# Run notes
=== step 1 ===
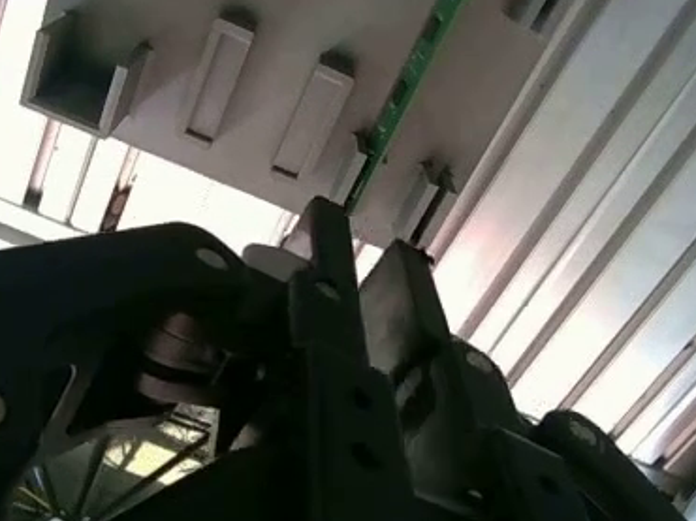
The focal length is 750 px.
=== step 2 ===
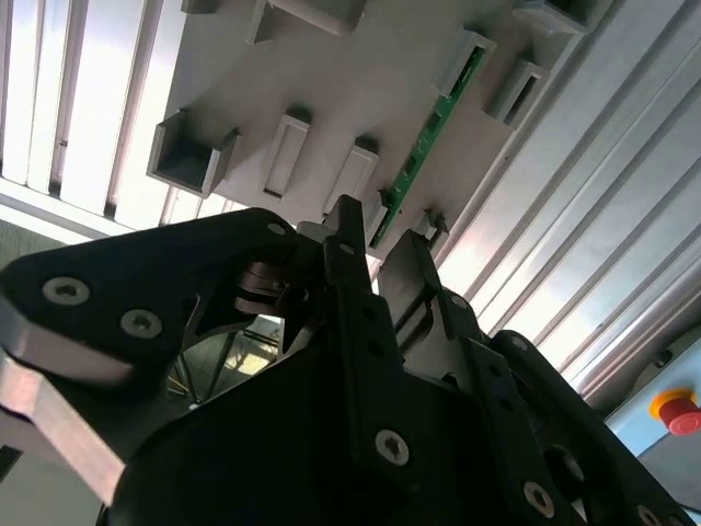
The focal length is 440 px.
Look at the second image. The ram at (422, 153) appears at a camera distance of 26 cm.
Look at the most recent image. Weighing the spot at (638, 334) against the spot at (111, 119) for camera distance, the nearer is the spot at (111, 119).
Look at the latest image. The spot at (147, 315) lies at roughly 7 cm from the camera.
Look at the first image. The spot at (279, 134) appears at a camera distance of 35 cm.
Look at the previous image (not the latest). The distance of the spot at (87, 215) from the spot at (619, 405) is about 32 cm.
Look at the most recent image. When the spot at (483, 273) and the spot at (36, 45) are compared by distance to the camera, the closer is the spot at (36, 45).
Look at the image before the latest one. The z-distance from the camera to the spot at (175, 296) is 10 cm.
